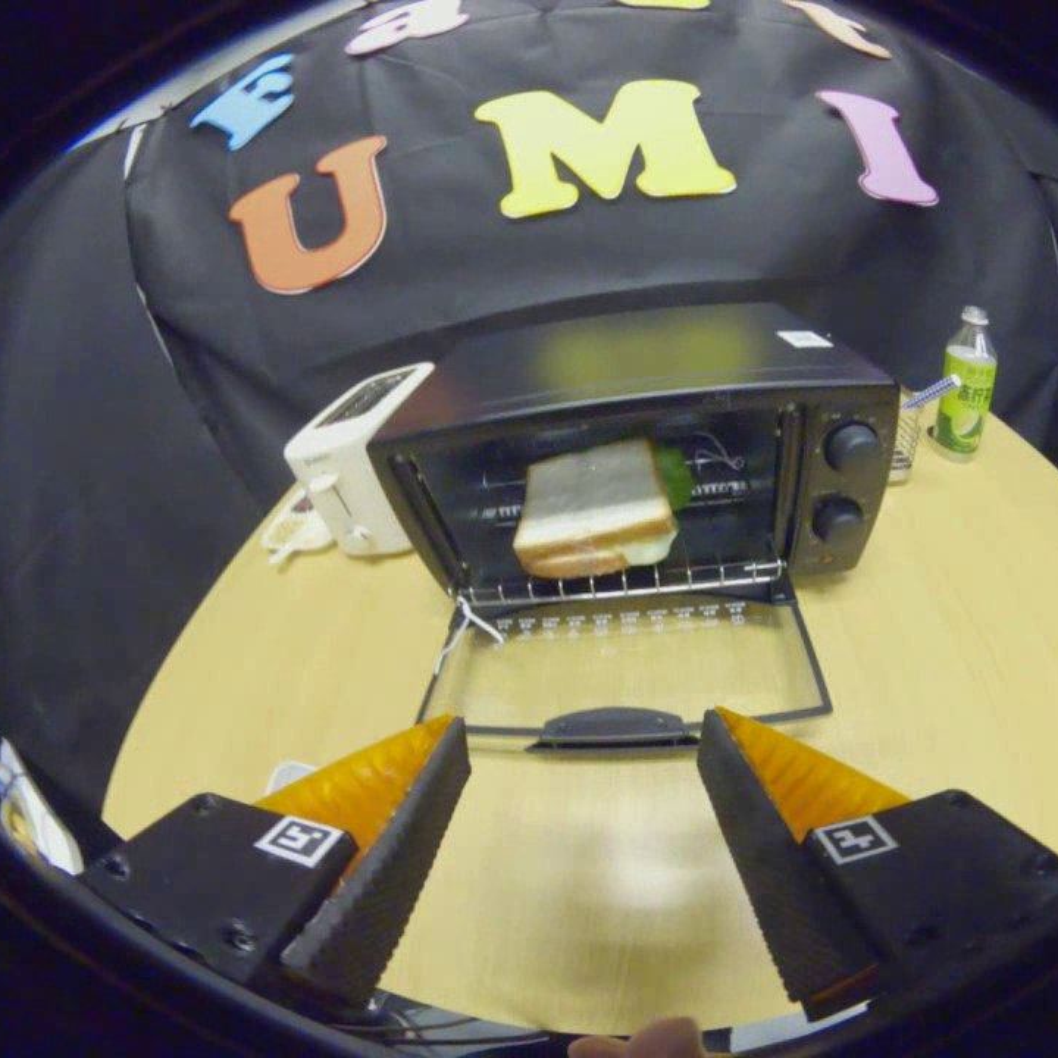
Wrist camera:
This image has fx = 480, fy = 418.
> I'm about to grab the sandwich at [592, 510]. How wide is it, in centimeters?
9.8 cm
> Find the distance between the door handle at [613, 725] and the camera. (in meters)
0.274 m
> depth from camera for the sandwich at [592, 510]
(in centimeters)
29.2 cm
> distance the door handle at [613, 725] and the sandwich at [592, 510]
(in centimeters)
15.1 cm
